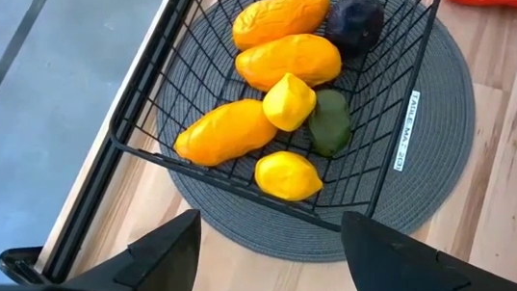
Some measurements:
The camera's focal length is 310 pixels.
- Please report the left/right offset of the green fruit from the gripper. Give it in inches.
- Right 2.8 inches.
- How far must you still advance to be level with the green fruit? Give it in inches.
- 8.4 inches.
